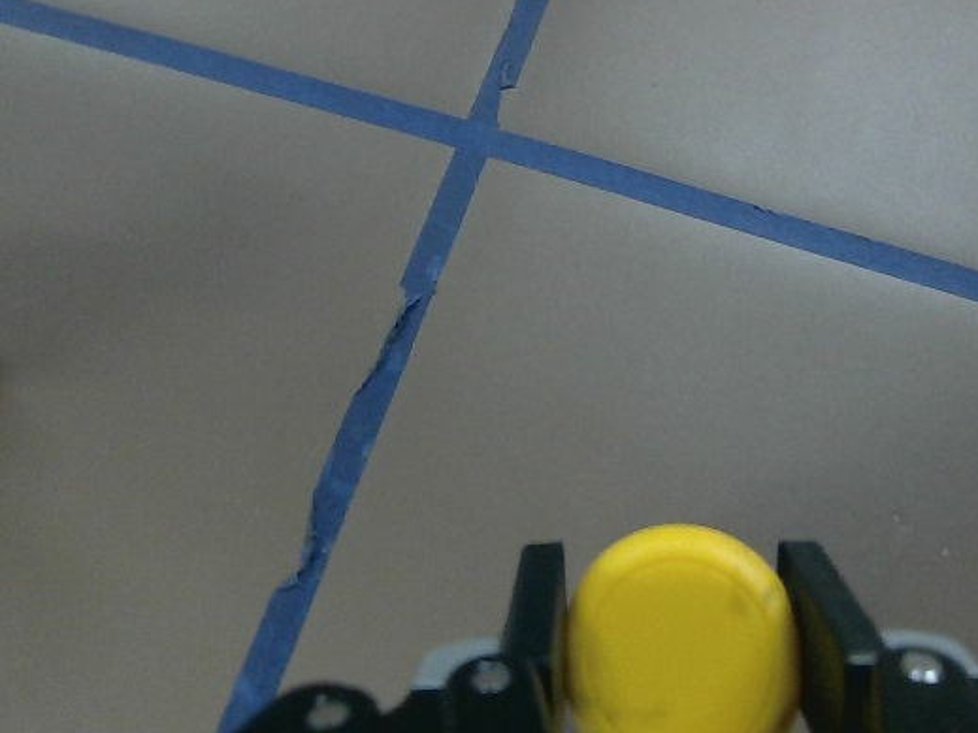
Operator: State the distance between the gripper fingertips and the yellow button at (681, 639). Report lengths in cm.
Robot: 2.0 cm
